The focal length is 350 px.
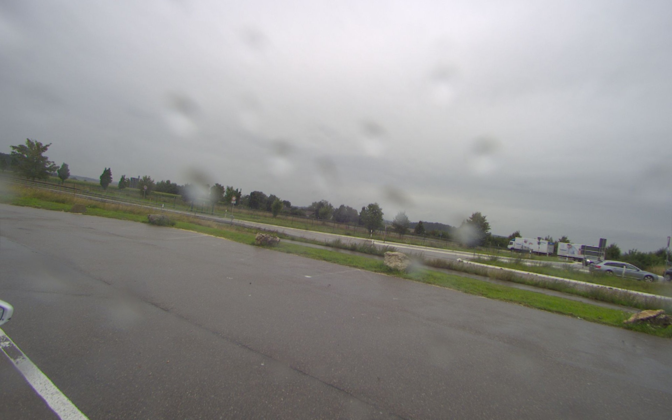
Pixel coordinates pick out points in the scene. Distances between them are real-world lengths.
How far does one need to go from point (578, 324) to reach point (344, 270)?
550cm

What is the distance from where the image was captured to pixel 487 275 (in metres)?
21.6

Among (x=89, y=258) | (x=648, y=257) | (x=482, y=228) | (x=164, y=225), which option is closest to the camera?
(x=89, y=258)

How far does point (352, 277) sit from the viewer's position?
8.99 m

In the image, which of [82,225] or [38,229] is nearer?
[38,229]

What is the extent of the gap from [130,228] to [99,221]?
2.53m

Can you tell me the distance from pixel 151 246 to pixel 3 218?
278 inches

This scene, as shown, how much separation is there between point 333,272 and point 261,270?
6.63ft

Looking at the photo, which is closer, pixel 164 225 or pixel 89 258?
pixel 89 258

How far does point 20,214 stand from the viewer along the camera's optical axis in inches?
548

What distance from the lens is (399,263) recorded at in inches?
425

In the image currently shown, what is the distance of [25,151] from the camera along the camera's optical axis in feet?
184

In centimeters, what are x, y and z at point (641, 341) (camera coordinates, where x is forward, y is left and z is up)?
(634, -558, -215)

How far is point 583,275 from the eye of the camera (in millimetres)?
27468

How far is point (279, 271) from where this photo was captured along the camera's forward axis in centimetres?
863

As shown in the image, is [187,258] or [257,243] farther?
[257,243]

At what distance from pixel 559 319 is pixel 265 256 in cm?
790

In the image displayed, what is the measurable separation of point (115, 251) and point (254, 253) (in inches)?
148

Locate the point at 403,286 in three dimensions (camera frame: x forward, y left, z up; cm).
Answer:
(848, -160, -158)

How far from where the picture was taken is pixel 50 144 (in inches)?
2332

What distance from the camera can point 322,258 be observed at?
12.1 metres

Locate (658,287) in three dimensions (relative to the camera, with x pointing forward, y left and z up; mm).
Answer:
(23202, -21534, -4430)

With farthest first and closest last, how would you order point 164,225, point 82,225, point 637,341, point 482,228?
point 482,228 > point 164,225 > point 82,225 > point 637,341
